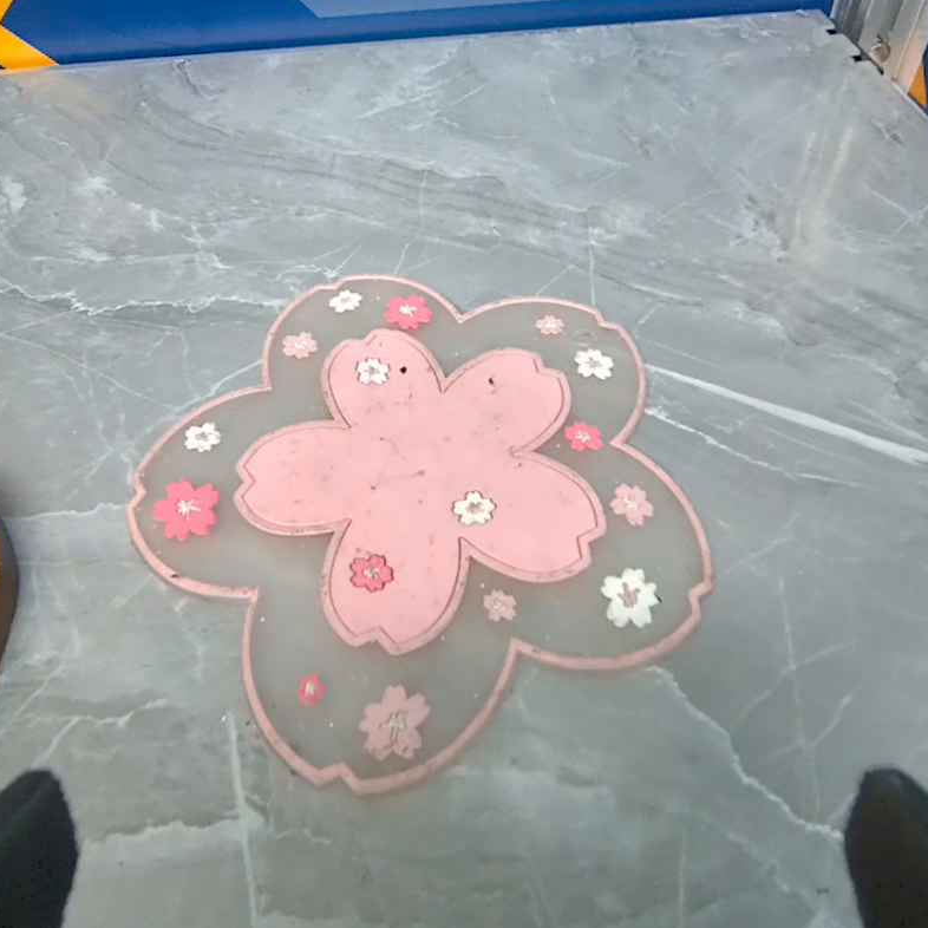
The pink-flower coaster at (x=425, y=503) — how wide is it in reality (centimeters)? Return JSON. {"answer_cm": 12.8}
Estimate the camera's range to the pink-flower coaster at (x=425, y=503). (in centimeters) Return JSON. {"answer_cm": 21.9}
